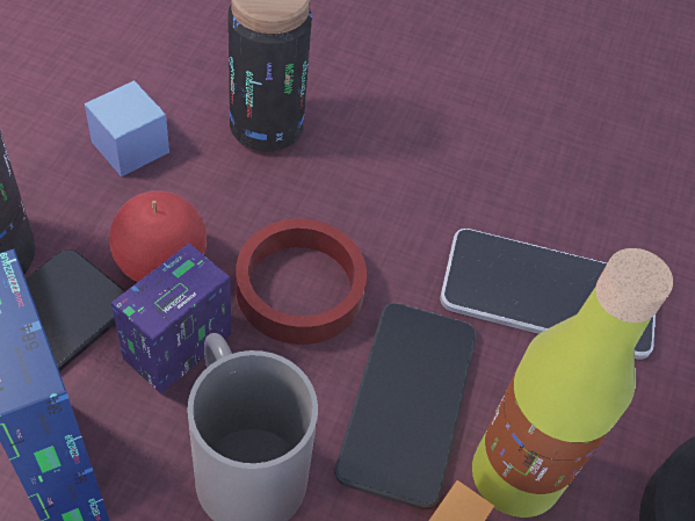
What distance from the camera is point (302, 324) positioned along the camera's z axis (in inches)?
25.02

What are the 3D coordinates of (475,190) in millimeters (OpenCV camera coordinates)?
(103, -56, 751)

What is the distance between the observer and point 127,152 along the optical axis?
71.0 centimetres

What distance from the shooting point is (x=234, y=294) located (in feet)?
2.208

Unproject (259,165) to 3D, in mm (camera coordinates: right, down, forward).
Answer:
(-71, -77, 746)

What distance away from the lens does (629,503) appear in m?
0.609

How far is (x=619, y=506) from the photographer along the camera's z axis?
0.607 meters

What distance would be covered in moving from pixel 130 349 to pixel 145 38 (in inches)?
13.11

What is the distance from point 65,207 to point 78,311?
0.334ft

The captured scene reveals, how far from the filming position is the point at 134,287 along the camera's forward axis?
0.582m

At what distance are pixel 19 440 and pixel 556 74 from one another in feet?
1.915

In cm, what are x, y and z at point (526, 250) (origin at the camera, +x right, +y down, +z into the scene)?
(13.6, -0.8, 71.1)

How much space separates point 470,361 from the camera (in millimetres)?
651

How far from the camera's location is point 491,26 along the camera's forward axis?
87.0 cm

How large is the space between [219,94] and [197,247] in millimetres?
196

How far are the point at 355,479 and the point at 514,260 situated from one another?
0.710 ft

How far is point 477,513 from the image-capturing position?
0.558 metres
